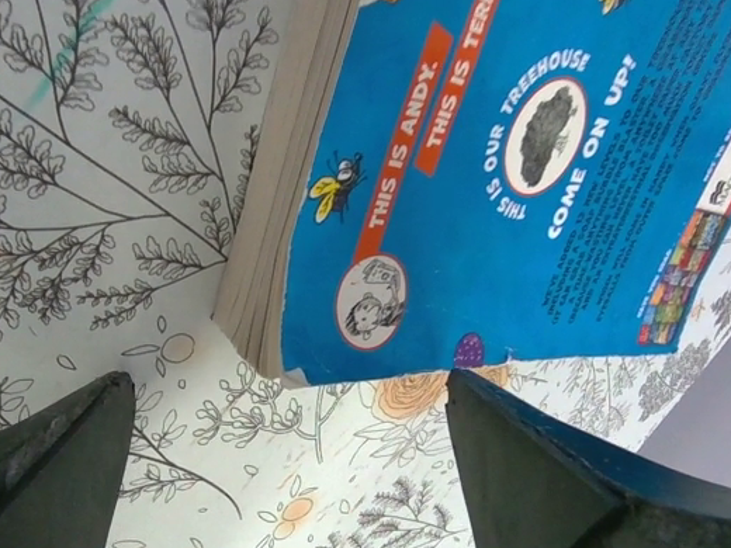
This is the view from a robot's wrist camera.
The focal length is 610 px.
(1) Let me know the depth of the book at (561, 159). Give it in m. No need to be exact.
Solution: The camera sees the book at (561, 159) at a depth of 0.17 metres.
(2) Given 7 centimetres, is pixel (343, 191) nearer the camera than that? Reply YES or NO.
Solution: NO.
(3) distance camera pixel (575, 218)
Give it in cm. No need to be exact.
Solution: Pixel (575, 218) is at a depth of 19 centimetres.
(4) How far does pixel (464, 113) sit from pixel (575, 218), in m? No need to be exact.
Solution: Between pixel (575, 218) and pixel (464, 113), the distance is 0.06 metres.
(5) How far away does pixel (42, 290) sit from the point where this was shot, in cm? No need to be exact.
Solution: Seen from the camera, pixel (42, 290) lies at a depth of 12 centimetres.
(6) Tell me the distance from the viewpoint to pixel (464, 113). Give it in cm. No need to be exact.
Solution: From the lens, pixel (464, 113) is about 14 centimetres away.
